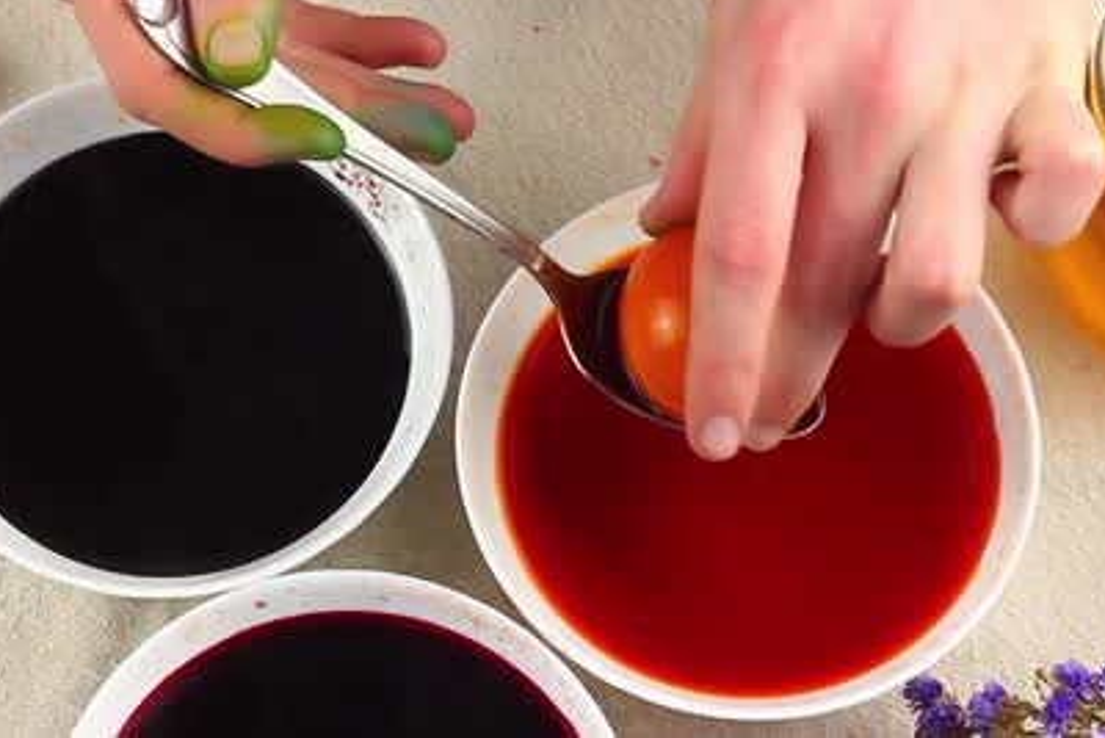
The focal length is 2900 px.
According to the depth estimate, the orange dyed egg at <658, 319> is 25.3 inches from the camera.
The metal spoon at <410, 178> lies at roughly 26.0 inches from the camera.
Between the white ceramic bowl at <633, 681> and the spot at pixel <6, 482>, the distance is 6.4 inches.
